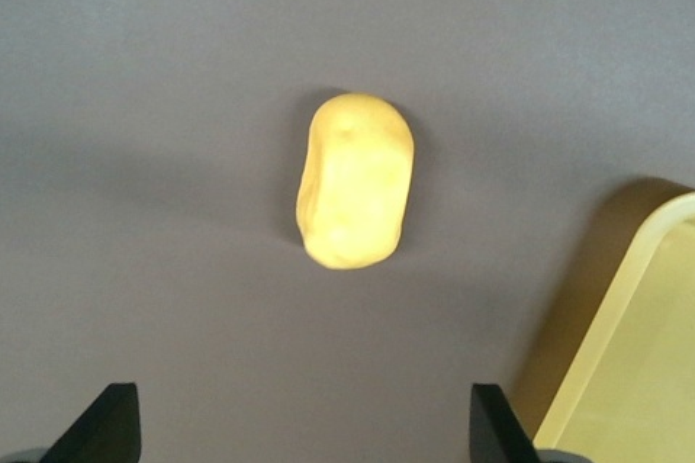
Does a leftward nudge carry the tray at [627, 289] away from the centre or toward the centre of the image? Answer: Toward the centre
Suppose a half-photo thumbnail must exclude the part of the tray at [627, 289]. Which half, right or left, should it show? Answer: Left
